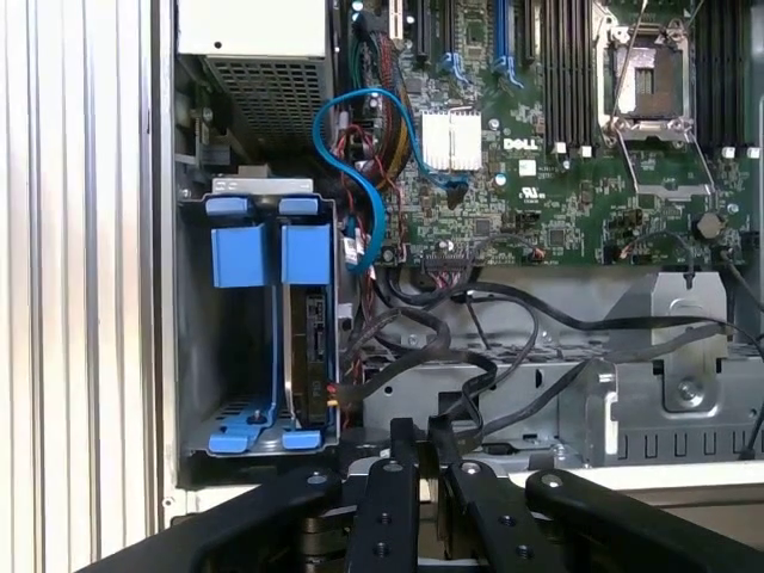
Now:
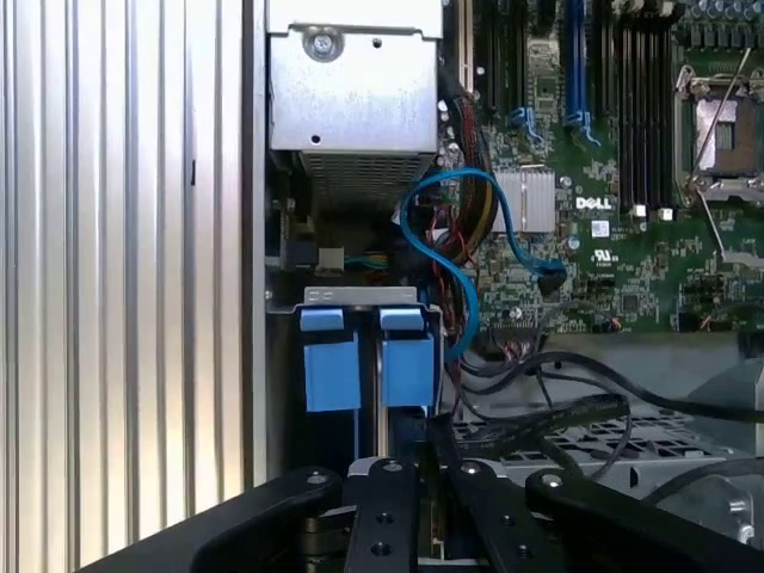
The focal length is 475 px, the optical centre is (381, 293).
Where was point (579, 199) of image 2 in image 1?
[507, 140]
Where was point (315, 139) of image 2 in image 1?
[217, 45]
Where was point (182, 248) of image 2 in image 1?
[137, 188]
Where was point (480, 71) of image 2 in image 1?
[410, 19]
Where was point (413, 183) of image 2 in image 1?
[324, 101]
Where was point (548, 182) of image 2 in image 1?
[475, 122]
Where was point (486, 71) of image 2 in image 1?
[416, 19]
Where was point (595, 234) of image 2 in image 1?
[522, 173]
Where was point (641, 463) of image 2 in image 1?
[546, 365]
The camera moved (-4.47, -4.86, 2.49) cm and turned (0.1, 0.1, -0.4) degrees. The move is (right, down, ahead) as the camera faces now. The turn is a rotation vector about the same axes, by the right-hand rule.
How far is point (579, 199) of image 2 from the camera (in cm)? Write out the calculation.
Match in image 1: (507, 140)
Lens distortion: small
Corrected for the turn = (507, 140) rotated by (-0.1, -0.1, 0.4) degrees = (507, 142)
Disparity in x = 507 - 579 = -72 px
Pixels from centre = 507 - 381 = 126 px
Depth = (focal length × move right - pixels from centre × move ahead) / disparity = (475 × (-4.47) - 126 × 2.49) / (-72) = (-2123.25 - 313.74) / (-72) = -2436.99 / (-72) = 33.8 cm
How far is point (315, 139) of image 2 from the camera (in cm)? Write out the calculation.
Match in image 1: (217, 45)
Lens distortion: small
Corrected for the turn = (217, 45) rotated by (-0.1, -0.1, 0.4) degrees = (218, 45)
Disparity in x = 218 - 315 = -97 px
Pixels from centre = 218 - 381 = -163 px
Depth = (focal length × move right - pixels from centre × move ahead) / disparity = (475 × (-4.47) - (-163) × 2.49) / (-97) = (-2123.25 - (-405.87)) / (-97) = -1717.38 / (-97) = 17.7 cm
